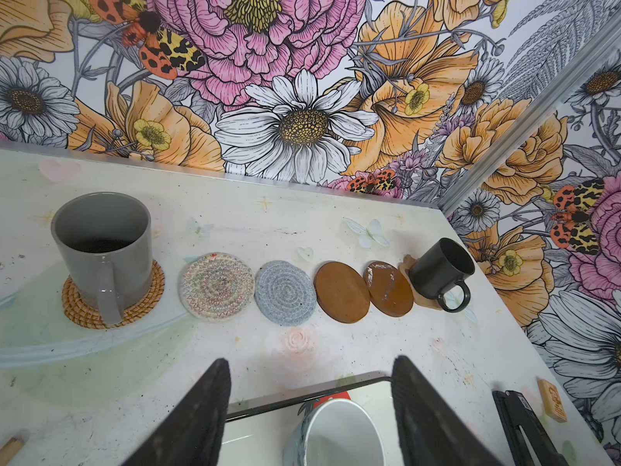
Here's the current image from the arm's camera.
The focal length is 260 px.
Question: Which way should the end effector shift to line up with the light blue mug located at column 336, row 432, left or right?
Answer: Right

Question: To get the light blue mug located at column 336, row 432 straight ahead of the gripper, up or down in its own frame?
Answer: Down

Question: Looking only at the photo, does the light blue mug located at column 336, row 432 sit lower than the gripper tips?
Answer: Yes

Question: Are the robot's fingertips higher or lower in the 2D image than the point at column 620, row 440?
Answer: Higher

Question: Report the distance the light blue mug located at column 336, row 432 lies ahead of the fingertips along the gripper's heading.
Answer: 4.0in

